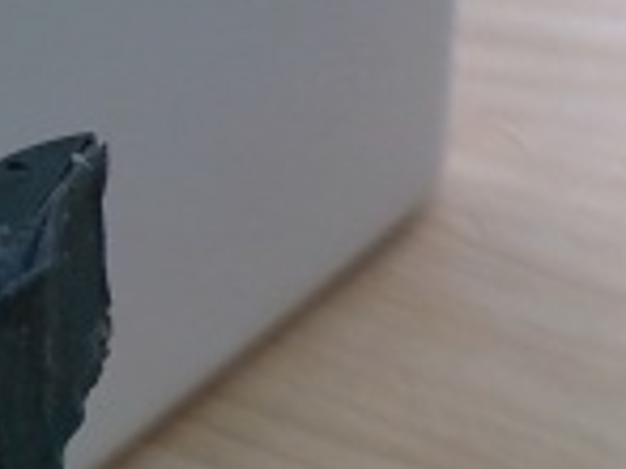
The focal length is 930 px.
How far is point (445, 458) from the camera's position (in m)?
0.242

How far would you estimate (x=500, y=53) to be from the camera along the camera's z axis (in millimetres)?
417

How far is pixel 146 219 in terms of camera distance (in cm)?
22.3

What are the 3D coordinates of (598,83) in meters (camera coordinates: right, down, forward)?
(0.120, -0.064, 0.387)

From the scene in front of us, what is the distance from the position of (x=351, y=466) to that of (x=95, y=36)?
12.6 cm

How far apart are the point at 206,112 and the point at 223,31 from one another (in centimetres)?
2.0

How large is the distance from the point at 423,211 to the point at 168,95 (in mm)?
140

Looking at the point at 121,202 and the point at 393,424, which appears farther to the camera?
the point at 393,424

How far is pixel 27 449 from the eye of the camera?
78mm

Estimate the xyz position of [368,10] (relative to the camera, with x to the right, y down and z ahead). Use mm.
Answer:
(15, -62, 252)

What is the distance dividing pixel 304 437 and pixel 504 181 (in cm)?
13.3

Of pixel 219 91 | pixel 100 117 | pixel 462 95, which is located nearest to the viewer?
pixel 100 117

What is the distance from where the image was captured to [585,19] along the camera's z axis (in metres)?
0.438

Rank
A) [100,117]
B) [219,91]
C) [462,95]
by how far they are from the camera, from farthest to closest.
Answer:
[462,95], [219,91], [100,117]

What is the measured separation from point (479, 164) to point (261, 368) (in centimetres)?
12.5

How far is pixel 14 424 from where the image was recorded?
0.075m

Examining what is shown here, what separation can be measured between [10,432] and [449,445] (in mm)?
185

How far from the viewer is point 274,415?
0.260 m

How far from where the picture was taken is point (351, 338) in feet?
0.918

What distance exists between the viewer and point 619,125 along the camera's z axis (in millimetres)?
360

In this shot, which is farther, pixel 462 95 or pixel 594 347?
pixel 462 95

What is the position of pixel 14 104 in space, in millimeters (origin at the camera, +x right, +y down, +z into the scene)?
(-60, -26, 182)
